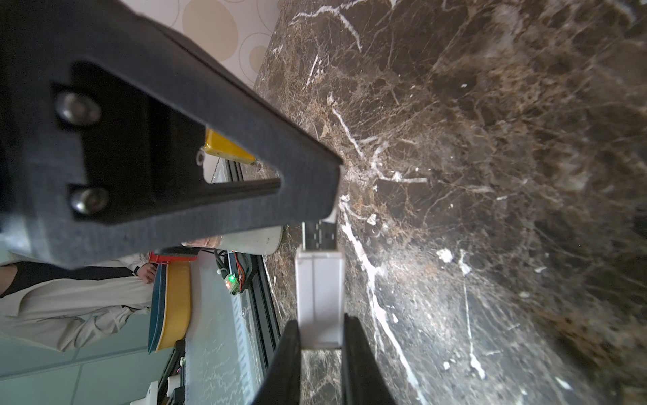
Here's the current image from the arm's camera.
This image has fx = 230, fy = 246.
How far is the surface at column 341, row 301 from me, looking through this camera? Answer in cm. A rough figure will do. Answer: 8 cm
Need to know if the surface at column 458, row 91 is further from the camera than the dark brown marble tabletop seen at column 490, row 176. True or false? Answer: true
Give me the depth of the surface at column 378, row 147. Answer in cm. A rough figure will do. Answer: 20 cm
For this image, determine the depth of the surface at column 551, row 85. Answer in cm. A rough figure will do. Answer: 12 cm
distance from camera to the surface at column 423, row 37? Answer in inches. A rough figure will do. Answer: 7 in
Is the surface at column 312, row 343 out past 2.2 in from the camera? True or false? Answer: true
